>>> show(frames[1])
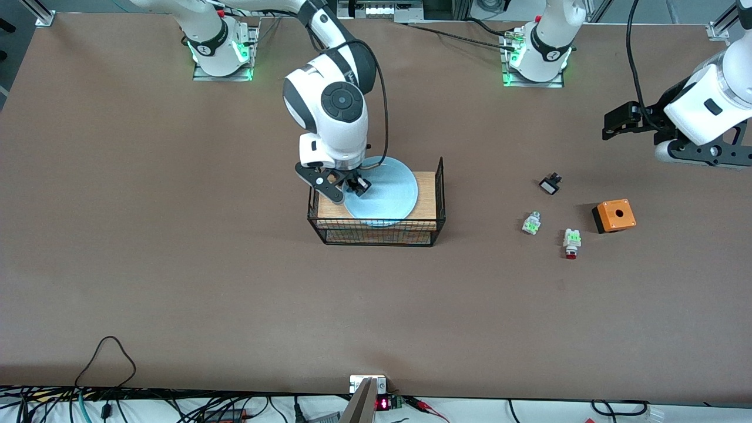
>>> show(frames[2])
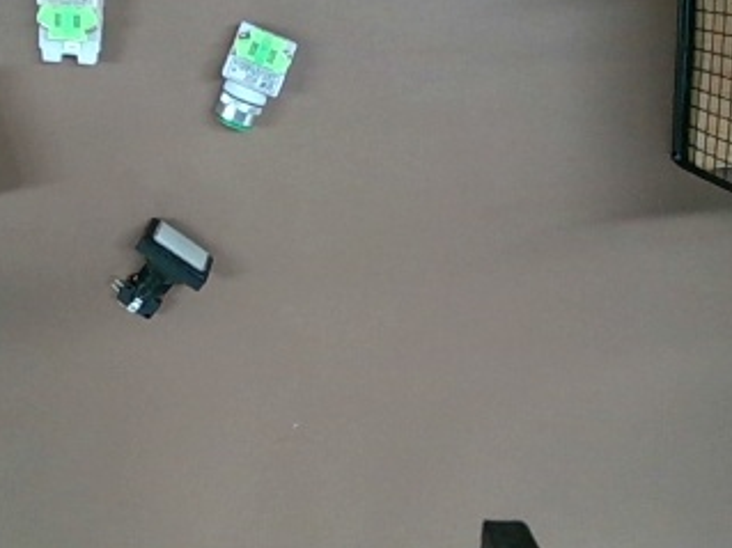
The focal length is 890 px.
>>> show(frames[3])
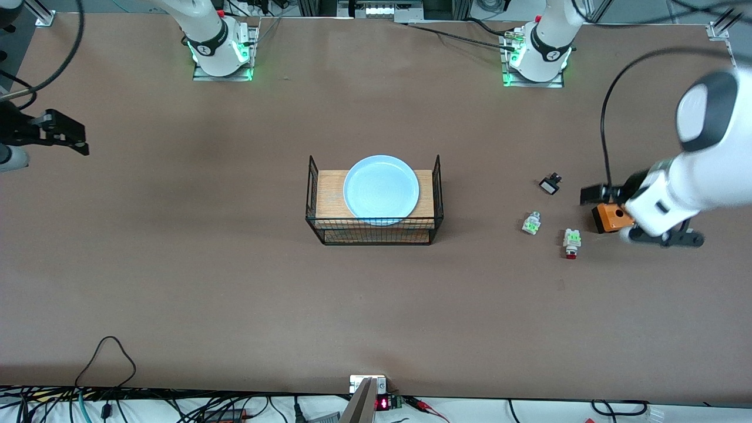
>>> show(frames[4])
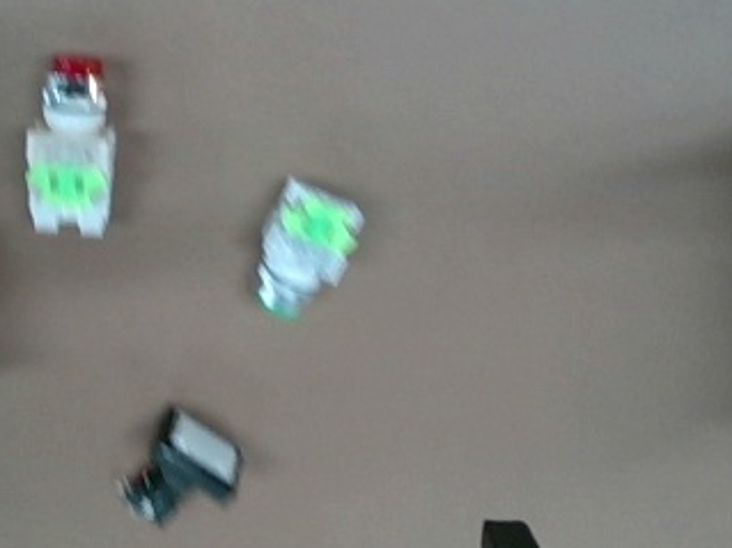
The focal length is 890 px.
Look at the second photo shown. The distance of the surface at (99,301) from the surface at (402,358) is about 21.8 centimetres.
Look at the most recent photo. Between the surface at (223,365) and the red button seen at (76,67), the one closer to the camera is the red button seen at (76,67).
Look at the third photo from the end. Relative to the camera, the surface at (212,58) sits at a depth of 55.9 centimetres.
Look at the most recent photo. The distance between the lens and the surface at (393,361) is 48.7 centimetres.
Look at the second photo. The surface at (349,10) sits 56.1 centimetres from the camera.
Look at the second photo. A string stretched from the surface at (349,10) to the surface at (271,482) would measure 34.7 centimetres.
